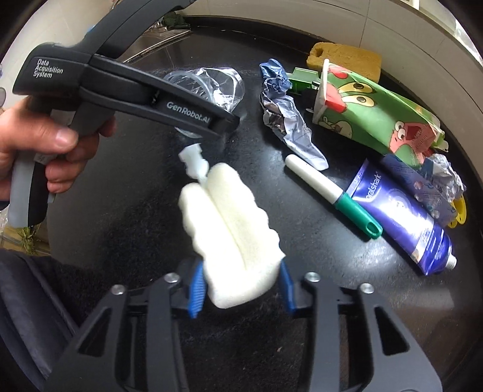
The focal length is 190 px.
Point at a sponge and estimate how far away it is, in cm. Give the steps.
Pixel: (237, 245)
Edge pixels: (193, 246), (268, 220)
Size in pixels = sqrt((268 - 193)^2 + (246 - 220)^2) = 79 px
Actual size: about 4.5 cm
Depth = focal length * actual size / size in pixels = 190 * 4.5 / 79 = 10.8 cm
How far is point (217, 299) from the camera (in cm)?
8.8
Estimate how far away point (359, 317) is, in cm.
5.3
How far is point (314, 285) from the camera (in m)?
0.071
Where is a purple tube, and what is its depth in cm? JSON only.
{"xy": [401, 216], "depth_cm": 11.6}
